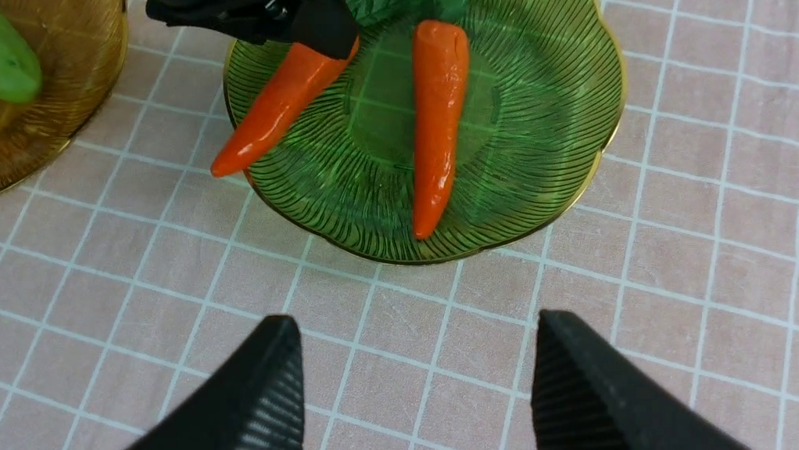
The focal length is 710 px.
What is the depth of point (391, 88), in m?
0.488
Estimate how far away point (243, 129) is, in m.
0.417
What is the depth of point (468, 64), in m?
0.460
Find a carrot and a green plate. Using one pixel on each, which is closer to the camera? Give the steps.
Carrot: pixel (309, 71), depth ≈ 42.2 cm
Green plate: pixel (549, 77), depth ≈ 47.8 cm
Compare the depths: 42.2 < 47.8
Closer to the camera: carrot
